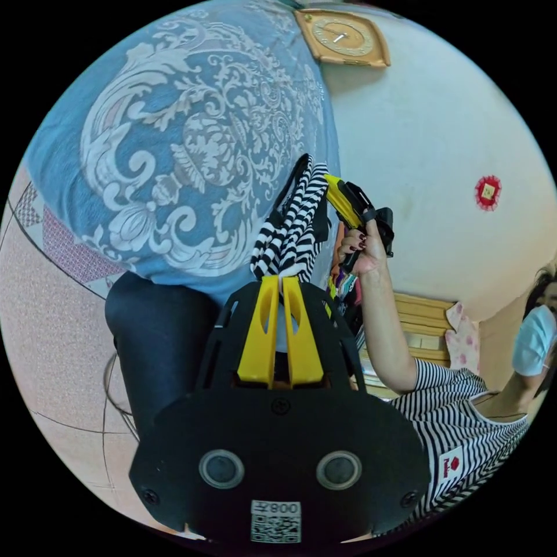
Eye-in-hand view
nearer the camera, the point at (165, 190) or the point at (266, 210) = the point at (165, 190)
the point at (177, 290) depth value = 216 millimetres
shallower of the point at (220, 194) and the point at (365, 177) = the point at (220, 194)
